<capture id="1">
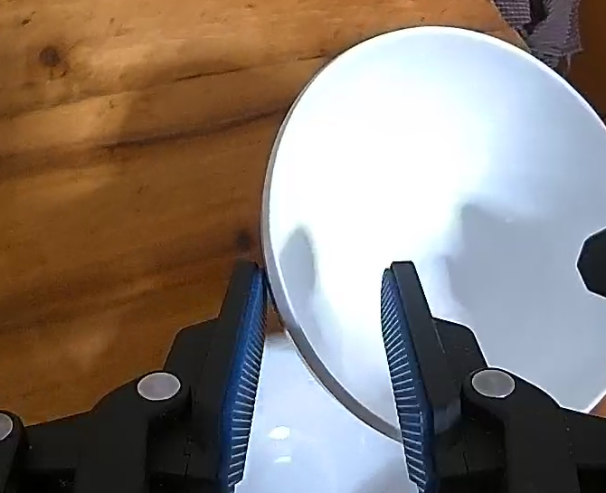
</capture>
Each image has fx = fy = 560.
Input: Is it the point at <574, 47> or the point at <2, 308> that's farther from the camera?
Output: the point at <574, 47>
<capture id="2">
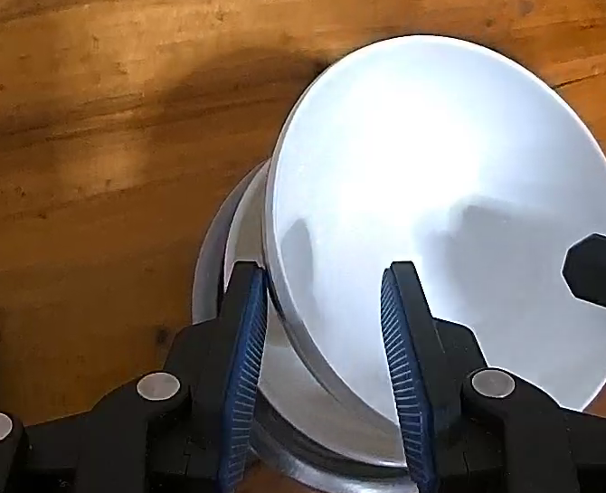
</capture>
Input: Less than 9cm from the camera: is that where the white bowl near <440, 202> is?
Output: no
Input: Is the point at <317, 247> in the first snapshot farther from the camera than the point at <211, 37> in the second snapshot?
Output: no
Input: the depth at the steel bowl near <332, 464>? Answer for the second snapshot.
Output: approx. 16.1cm
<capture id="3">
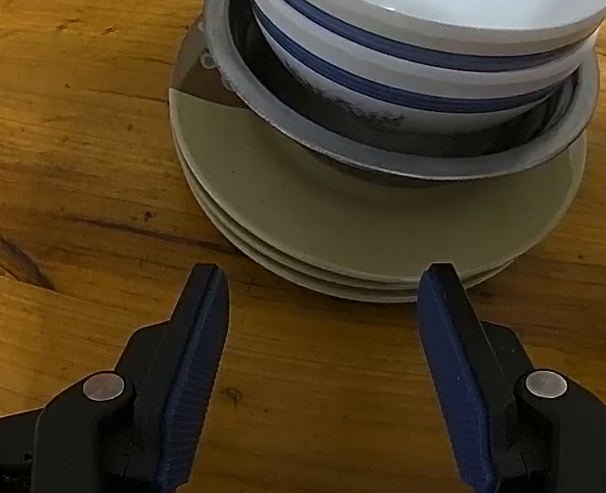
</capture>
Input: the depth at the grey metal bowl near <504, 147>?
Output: approx. 14.4cm
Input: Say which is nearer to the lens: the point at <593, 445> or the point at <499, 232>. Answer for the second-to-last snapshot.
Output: the point at <593, 445>
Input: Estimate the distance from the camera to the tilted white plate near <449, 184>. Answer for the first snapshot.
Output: approx. 16.5cm
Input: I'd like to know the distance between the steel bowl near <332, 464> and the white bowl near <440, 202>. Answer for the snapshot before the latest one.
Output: approx. 8.8cm
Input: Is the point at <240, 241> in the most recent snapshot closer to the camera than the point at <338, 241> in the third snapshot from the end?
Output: no
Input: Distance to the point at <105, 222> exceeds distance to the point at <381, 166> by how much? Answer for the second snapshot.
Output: approx. 5.0cm
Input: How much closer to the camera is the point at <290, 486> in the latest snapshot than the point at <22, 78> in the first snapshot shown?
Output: 9.3cm
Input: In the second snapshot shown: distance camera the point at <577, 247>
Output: approx. 14.4cm
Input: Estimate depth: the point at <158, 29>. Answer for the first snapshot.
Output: approx. 28.3cm
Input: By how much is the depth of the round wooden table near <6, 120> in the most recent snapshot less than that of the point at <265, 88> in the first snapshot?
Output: 8.6cm
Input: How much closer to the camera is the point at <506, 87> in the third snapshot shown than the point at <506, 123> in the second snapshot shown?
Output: 4.0cm
